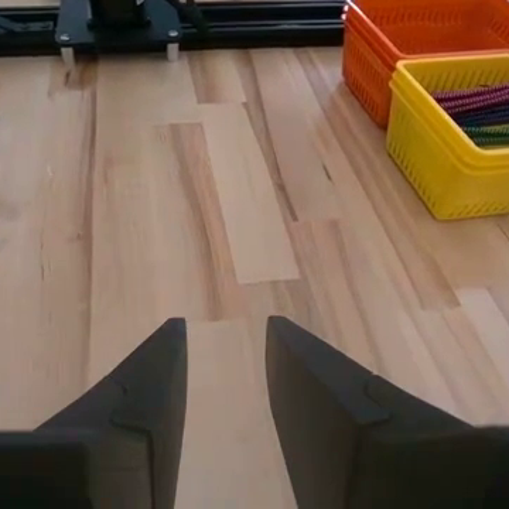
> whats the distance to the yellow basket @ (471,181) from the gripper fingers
The gap from the gripper tips to the yellow basket @ (471,181) is around 10.2 in.
